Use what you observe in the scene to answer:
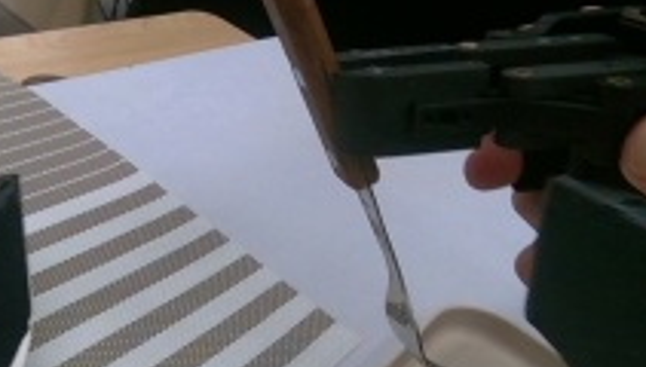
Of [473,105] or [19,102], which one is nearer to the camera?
[473,105]

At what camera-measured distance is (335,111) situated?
7.28 inches

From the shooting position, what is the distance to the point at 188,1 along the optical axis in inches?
61.32

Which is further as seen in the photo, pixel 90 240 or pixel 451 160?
pixel 451 160

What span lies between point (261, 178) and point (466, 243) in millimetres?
133

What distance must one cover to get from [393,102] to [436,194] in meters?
0.293

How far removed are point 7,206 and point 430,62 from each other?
14.0 centimetres

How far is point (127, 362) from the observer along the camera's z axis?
0.837ft

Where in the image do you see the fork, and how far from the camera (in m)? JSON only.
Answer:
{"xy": [295, 7], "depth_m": 0.175}

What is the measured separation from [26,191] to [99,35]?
0.269 m

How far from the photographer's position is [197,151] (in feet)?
1.339

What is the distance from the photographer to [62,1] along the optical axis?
194.4 centimetres

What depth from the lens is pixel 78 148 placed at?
0.364 meters

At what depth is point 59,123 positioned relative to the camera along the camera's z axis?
377 millimetres

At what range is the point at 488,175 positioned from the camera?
0.731ft

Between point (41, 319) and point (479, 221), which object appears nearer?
point (41, 319)

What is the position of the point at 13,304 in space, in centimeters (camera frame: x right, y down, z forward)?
(-4.2, 1.6, 8.4)

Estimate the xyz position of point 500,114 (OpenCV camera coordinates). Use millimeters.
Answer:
(45, -18, 183)
